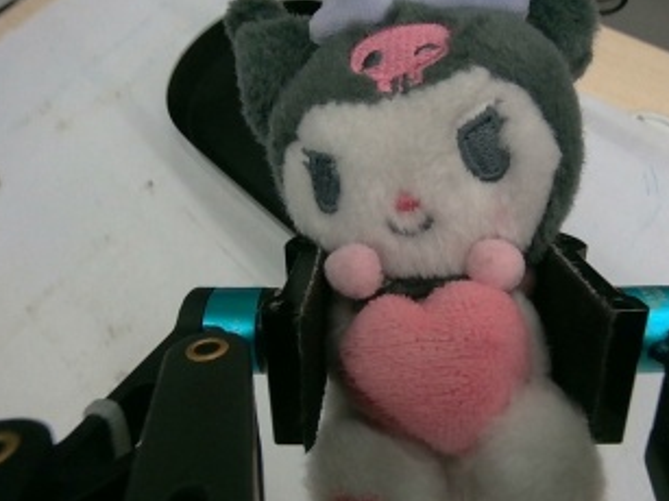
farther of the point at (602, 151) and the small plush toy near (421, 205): The point at (602, 151)
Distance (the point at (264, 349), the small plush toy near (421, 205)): 1.3 inches
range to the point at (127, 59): 17.7 inches
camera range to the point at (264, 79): 3.7 inches
